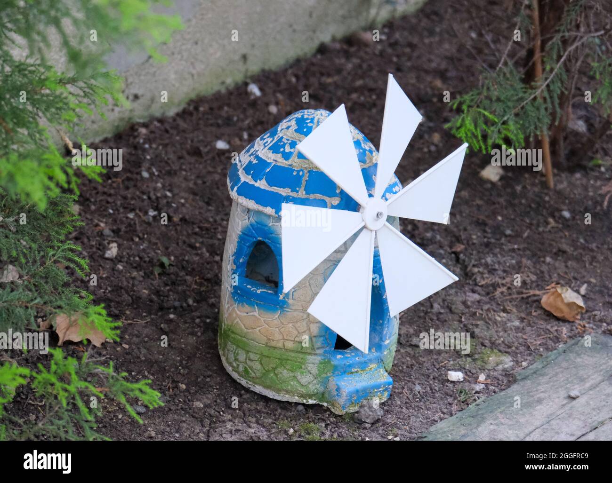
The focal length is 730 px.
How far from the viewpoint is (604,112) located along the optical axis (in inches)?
210

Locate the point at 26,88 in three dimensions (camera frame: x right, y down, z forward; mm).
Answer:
(-1149, -629, 3014)

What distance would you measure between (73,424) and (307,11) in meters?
4.65

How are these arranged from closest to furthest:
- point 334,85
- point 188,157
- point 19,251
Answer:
point 19,251 < point 188,157 < point 334,85

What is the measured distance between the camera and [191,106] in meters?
6.28

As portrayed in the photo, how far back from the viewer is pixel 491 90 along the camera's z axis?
5.19 meters

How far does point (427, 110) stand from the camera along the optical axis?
6.75 metres

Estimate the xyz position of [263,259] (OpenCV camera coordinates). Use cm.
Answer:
(-25, 11, 434)

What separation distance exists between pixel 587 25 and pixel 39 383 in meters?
4.67

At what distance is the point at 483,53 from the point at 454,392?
4.00m

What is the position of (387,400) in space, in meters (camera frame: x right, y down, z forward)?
(0.46, 0.91, 4.19)

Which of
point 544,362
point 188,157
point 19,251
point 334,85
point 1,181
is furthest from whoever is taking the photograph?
point 334,85

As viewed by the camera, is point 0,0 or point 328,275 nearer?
point 0,0

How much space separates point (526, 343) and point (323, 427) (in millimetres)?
1570

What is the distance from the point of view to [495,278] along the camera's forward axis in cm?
526

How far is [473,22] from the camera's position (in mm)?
7340

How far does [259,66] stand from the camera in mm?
6789

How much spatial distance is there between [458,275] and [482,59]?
2635mm

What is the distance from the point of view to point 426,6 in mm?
8156

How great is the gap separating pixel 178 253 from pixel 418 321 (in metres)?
1.72

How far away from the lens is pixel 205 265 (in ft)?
16.7

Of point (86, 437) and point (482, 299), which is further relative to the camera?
point (482, 299)

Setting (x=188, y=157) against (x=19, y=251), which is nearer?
(x=19, y=251)
